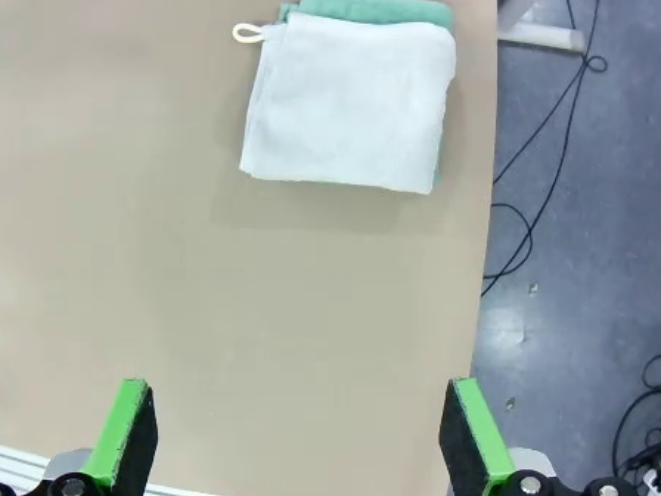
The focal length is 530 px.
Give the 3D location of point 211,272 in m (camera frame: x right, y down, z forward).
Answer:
(-0.122, 0.025, 0.544)

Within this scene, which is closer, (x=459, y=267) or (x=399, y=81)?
(x=399, y=81)

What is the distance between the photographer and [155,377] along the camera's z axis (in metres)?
0.557

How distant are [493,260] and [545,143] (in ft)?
1.153

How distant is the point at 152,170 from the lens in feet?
1.765

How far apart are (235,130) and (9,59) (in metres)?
0.306

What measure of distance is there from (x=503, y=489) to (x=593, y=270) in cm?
148.8

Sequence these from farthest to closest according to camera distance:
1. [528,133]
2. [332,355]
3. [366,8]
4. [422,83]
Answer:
[528,133]
[332,355]
[366,8]
[422,83]

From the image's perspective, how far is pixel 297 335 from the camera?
0.545 m

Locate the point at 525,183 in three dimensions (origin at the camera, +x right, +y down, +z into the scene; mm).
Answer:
(534, -174, 1389)

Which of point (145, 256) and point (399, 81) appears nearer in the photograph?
point (399, 81)

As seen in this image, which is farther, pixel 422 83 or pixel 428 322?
pixel 428 322

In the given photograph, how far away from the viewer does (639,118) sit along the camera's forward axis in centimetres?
134.8

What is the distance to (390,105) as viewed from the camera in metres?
0.449

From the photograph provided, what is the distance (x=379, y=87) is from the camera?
0.451 metres

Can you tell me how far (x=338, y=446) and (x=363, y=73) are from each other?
1.249ft

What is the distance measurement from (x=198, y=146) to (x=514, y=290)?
1.112 meters

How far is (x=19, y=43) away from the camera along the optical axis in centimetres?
53.3

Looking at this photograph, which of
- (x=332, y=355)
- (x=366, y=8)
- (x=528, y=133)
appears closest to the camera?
(x=366, y=8)

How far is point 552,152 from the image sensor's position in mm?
1376

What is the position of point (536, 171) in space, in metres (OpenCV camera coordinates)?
(0.564, -0.206, 1.384)

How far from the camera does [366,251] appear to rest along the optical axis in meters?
0.535

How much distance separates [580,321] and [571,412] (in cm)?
27.8
